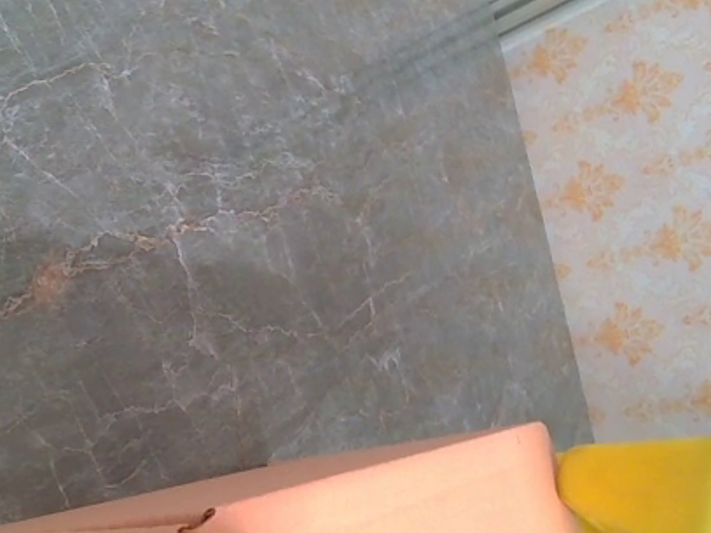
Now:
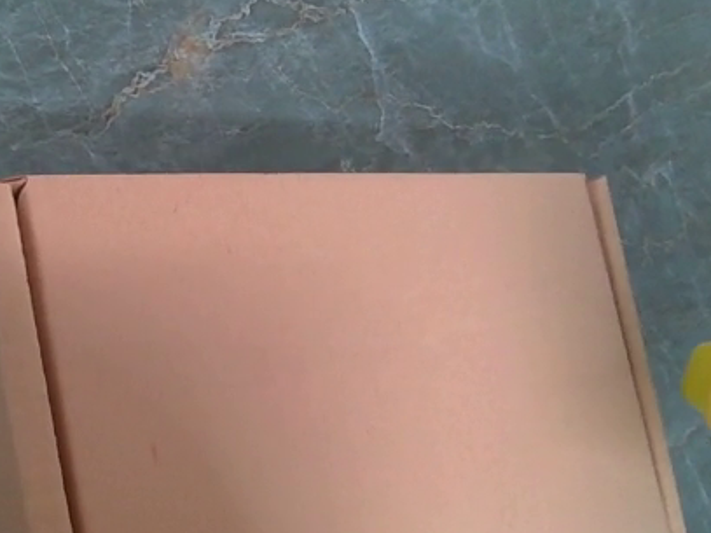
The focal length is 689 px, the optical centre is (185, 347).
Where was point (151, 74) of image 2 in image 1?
[18, 299]
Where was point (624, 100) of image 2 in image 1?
[367, 303]
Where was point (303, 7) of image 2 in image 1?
[138, 239]
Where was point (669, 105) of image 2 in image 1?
[397, 306]
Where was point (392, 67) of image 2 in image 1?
[202, 285]
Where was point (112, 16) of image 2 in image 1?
out of view
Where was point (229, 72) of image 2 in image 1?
[80, 295]
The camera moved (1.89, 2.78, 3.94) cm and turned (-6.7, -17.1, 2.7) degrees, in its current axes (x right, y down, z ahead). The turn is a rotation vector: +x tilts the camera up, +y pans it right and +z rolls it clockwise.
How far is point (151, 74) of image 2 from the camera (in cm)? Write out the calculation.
Match in image 1: (18, 299)
Lens distortion: small
Corrected for the turn = (18, 299) rotated by (6.7, 17.1, -2.7) degrees = (222, 222)
Shift in y = 222 - 74 = 148 px
Pixels from centre = 222 - 347 = -125 px
Depth = (focal length · move down - pixels from centre · move ahead) / shift = (689 · 2.78 - (-125) · 3.94) / 148 = (1915.42 - (-492.5)) / 148 = 2407.92 / 148 = 16.3 cm
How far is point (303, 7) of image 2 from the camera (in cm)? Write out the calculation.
Match in image 1: (138, 239)
Lens distortion: small
Corrected for the turn = (138, 239) rotated by (6.7, 17.1, -2.7) degrees = (341, 148)
Shift in y = 148 - 7 = 141 px
Pixels from centre = 148 - 347 = -199 px
Depth = (focal length · move down - pixels from centre · move ahead) / shift = (689 · 2.78 - (-199) · 3.94) / 141 = (1915.42 - (-784.06)) / 141 = 2699.48 / 141 = 19.1 cm
